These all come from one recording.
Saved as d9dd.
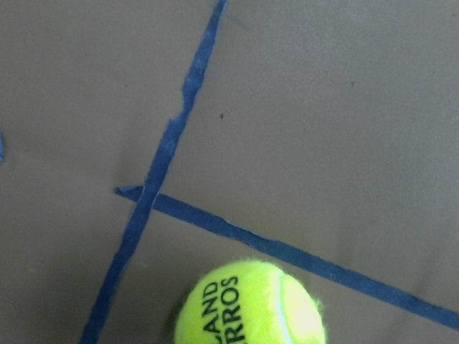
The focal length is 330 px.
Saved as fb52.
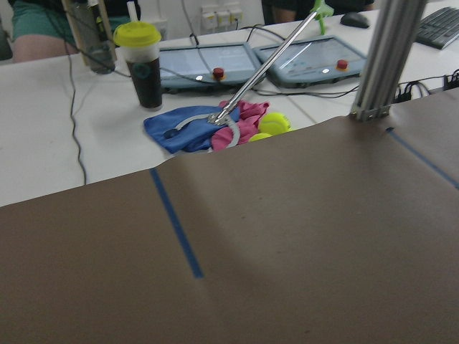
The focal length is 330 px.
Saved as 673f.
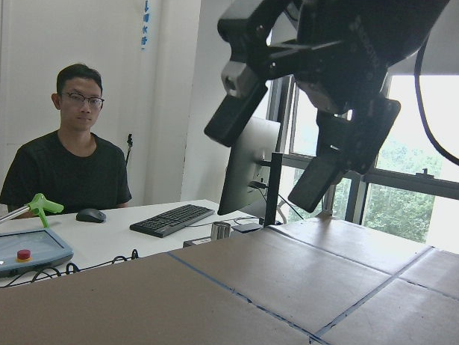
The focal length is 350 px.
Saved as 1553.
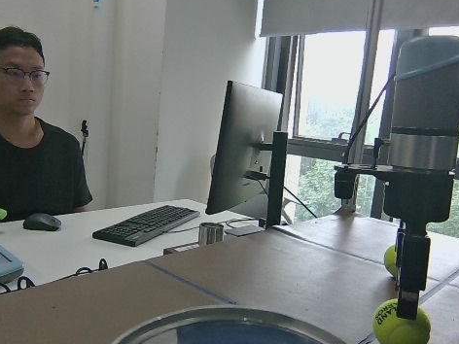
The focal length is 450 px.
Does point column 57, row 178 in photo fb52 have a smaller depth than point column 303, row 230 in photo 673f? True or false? true
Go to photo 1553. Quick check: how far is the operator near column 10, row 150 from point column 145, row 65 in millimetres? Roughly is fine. 1253
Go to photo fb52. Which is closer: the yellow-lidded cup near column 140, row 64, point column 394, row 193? point column 394, row 193
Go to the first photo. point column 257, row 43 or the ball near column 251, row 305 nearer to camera ball near column 251, row 305
